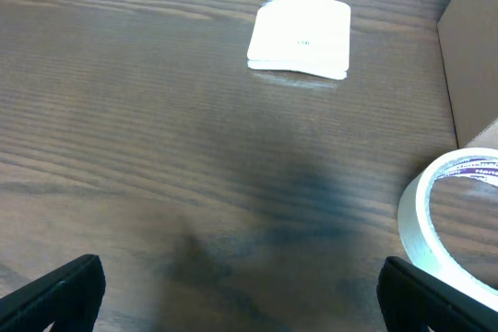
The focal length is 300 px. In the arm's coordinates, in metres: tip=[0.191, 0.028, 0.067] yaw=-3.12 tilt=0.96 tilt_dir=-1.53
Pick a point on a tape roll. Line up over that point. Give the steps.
Tape roll: pixel (492, 166)
Spot straight below the gripper: (240, 297)
Offset right in the picture ≈ 0.153 m
Offset up in the picture ≈ 0.071 m
Picture right, in the arm's axes = (cos(yaw), sin(yaw)) = (cos(-3.12), sin(-3.12)) = (-1.000, -0.022)
Picture up, in the arm's axes = (-sin(yaw), cos(yaw)) = (0.022, -1.000)
Move = offset right · picture right + offset up · picture up = 0.153 · (-1.000, -0.022) + 0.071 · (0.022, -1.000) = (-0.151, -0.074) m
Target = tip + move = (0.191, 0.028) + (-0.151, -0.074) = (0.040, -0.046) m
Length of the move = √((-0.151)² + (-0.074)²) = 0.168 m
Already lined up (within 0.02 m)? 0.168 ≥ 0.02, so no
